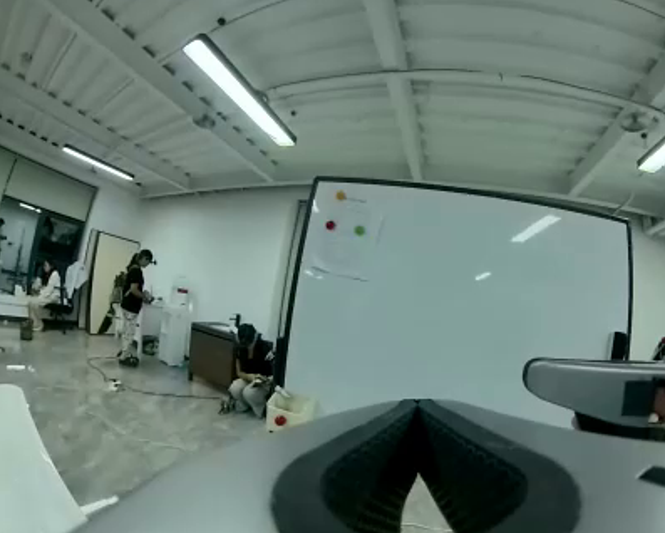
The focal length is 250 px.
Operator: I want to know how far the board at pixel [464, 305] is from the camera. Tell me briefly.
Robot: That's 2.3 feet.
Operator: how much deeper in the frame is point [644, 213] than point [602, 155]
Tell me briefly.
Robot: 0.7 feet.
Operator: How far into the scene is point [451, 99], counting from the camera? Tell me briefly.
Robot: Around 5.4 feet.
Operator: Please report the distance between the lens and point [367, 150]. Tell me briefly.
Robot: It's roughly 8.9 feet from the lens.
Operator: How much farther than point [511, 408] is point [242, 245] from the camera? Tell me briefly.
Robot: Point [242, 245] is farther by 10.7 feet.
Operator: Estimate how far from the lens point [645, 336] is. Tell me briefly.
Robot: I'd estimate 4.6 feet.
